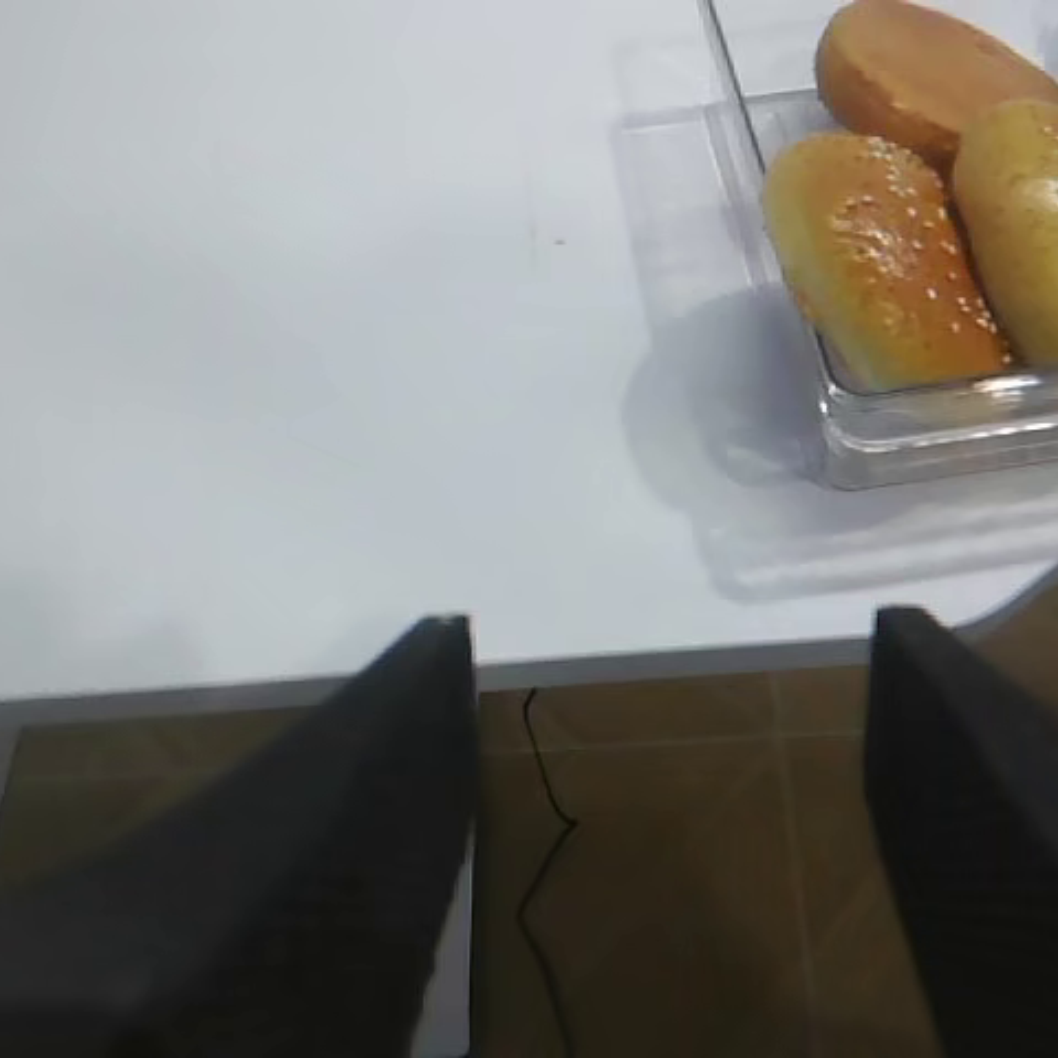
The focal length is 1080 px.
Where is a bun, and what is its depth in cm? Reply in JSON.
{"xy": [865, 236], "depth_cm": 29.1}
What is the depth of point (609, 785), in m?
1.097
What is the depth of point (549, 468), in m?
0.325
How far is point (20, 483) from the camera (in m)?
0.327
